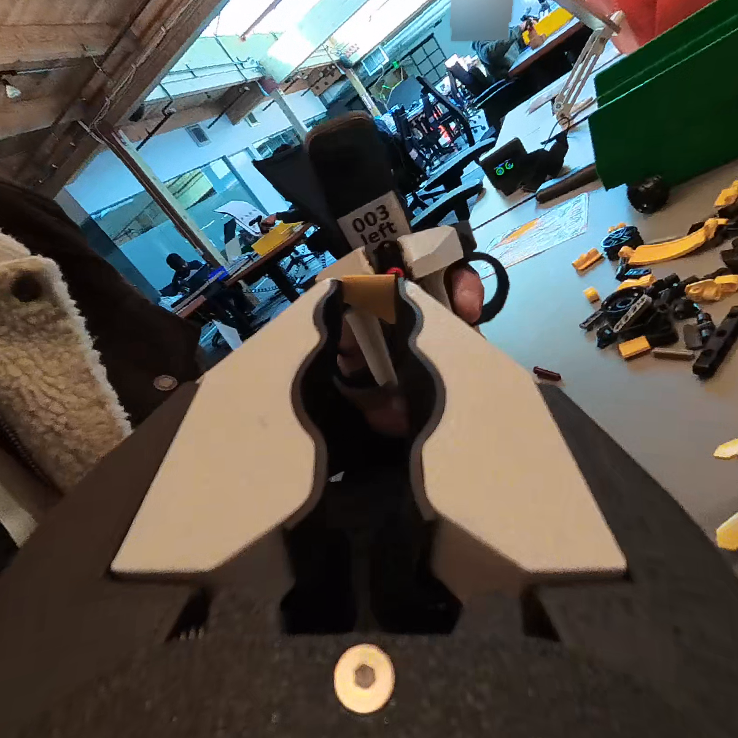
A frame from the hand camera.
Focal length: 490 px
Prompt: Estimate the distance between the camera and the spot at pixel (x=686, y=427).
Response: 24.5 centimeters

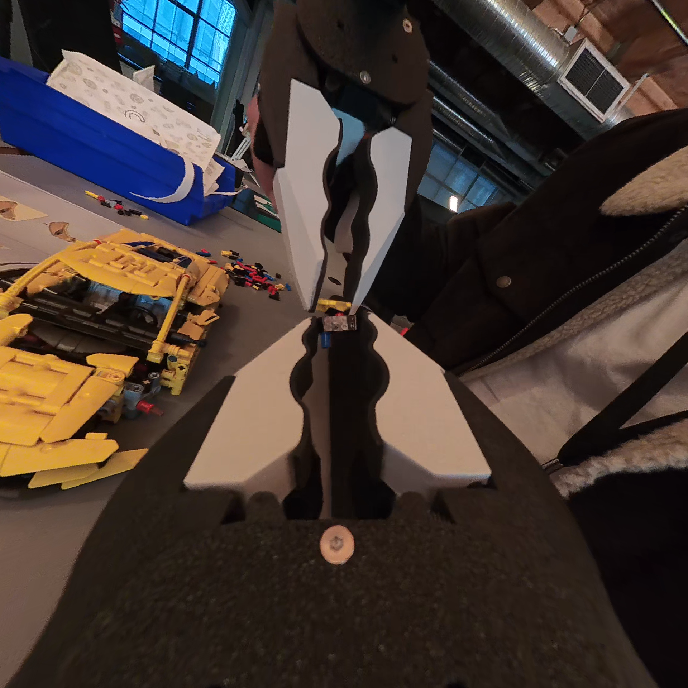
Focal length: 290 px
Prompt: Estimate the distance between the camera and the blue pin at pixel (x=325, y=339).
Response: 14.6 centimeters

